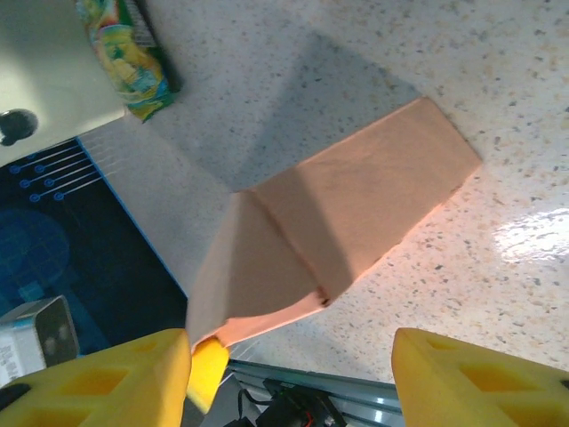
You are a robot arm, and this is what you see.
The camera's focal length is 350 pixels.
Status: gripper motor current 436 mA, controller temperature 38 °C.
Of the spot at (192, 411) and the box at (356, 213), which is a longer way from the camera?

The spot at (192, 411).

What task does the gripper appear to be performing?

Handling a brown paper item

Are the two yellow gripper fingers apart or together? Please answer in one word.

Apart

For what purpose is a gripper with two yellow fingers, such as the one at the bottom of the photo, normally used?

It is normally used to grasp, hold and move objects.

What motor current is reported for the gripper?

436 mA

